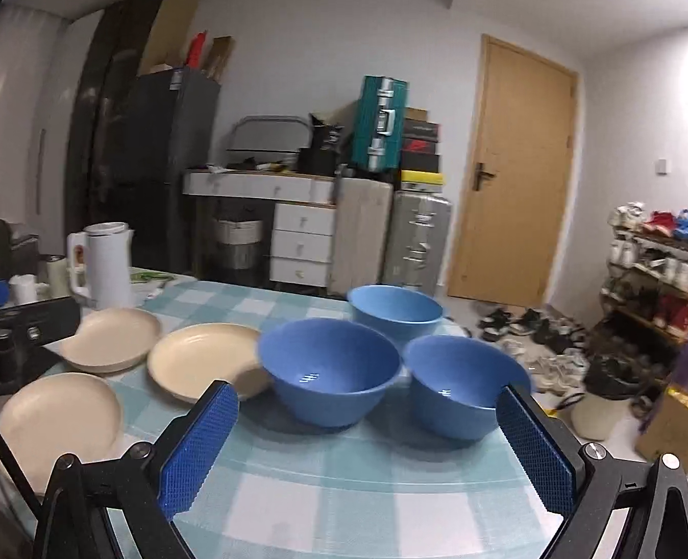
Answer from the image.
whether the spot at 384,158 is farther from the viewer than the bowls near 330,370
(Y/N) Y.
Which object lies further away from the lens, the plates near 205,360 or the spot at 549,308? The spot at 549,308.
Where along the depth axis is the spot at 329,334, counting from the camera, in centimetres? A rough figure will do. Approximately 43 cm.
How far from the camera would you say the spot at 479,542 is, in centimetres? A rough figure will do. Approximately 20 cm.
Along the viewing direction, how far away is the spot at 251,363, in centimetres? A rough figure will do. Approximately 45 cm.
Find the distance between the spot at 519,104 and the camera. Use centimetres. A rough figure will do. Approximately 190 cm.
